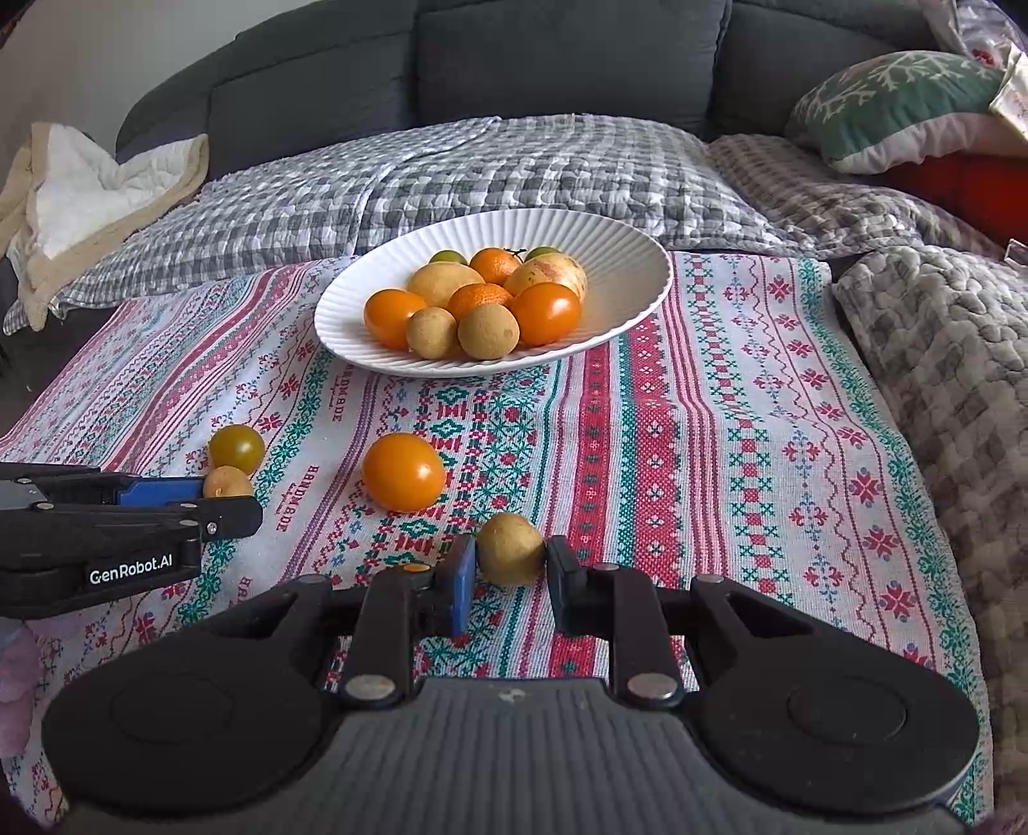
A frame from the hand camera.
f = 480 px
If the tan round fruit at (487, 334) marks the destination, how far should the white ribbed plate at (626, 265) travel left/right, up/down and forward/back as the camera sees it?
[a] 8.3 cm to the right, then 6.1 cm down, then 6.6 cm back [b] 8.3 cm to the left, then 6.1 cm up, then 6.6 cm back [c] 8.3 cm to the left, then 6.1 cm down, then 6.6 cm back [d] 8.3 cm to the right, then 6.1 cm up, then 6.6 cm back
c
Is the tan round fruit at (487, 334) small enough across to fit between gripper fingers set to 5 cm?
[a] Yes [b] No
a
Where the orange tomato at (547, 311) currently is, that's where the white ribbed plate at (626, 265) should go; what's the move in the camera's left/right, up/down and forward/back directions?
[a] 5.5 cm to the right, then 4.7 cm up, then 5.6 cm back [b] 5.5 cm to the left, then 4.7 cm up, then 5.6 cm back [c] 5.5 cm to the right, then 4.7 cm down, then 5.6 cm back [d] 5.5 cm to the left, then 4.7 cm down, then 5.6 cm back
d
